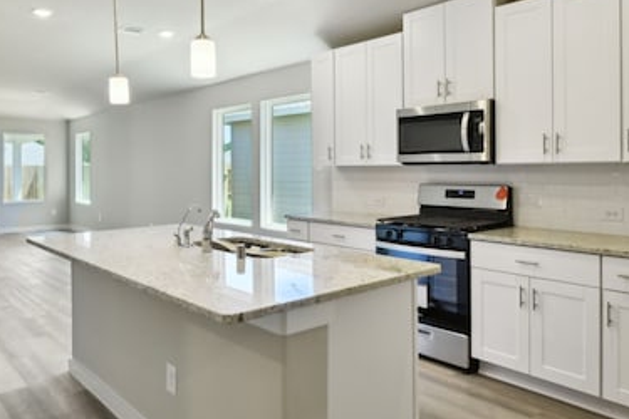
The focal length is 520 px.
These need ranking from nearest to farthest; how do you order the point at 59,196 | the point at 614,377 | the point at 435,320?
the point at 614,377, the point at 435,320, the point at 59,196

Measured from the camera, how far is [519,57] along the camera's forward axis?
3.18 metres

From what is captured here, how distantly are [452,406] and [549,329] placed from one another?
0.66 m

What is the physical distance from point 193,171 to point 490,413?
16.6 ft

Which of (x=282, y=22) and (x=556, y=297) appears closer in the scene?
(x=556, y=297)

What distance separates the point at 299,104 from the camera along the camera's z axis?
5.44 metres

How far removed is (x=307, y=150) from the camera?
532 cm

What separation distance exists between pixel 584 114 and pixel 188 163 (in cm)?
517

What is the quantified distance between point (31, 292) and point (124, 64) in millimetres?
2622

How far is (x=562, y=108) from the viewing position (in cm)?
304

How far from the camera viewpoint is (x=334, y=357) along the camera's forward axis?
6.25ft

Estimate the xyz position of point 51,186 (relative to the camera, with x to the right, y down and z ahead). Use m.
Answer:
(-5.47, -0.48, 10.45)

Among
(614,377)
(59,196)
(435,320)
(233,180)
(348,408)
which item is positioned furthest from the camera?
(59,196)

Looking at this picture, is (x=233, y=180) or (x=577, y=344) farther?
(x=233, y=180)

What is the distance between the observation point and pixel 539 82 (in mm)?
3118

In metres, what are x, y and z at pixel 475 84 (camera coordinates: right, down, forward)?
(1.04, -0.82, 3.40)

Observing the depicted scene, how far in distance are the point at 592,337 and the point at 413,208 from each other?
5.66 ft

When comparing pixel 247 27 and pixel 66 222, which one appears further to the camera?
pixel 66 222

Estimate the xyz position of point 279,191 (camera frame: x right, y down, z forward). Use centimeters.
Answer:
(-40, -21, 574)

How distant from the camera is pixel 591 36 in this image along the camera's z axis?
2.89 meters

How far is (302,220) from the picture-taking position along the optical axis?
170 inches

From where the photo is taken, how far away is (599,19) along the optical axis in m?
2.84

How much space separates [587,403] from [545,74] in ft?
5.95
